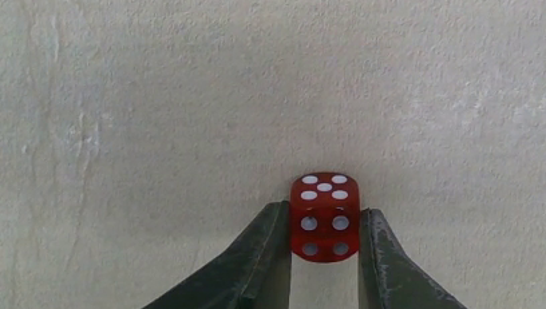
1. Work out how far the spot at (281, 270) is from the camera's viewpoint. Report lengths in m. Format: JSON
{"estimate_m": 0.100}
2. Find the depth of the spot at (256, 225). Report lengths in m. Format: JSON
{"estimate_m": 0.129}
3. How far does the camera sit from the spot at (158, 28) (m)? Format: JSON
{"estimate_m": 0.142}
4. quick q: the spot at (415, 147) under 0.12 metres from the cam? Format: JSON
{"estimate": false}
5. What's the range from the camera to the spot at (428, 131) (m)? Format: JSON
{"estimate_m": 0.149}
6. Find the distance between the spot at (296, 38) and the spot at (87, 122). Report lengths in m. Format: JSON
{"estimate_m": 0.057}
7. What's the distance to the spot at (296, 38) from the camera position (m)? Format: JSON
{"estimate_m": 0.140}
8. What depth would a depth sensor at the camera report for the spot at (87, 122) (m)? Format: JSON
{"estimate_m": 0.154}
